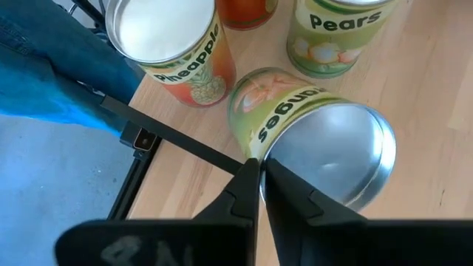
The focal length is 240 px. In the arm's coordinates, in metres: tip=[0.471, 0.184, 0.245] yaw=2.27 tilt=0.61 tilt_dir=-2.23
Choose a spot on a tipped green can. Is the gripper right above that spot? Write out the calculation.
Tipped green can: pixel (310, 126)
Spot straight below the gripper: (267, 185)
Gap right in the image ≈ 0.026 m
Gap up in the image ≈ 0.023 m
Image right, in the arm's axes = (cos(yaw), sin(yaw)) = (cos(2.27), sin(2.27)) = (-0.644, 0.765)
Image up, in the arm's axes = (-sin(yaw), cos(yaw)) = (-0.765, -0.644)
Move = gap right · image right + gap up · image up = 0.026 · (-0.644, 0.765) + 0.023 · (-0.765, -0.644) = (-0.034, 0.005) m
New position = tip + move = (0.471, 0.184) + (-0.034, 0.005) = (0.437, 0.189) m
Length of the move = √((-0.034)² + 0.005²) = 0.034 m
Lined up (within 0.02 m)? 0.034 ≥ 0.02, so no
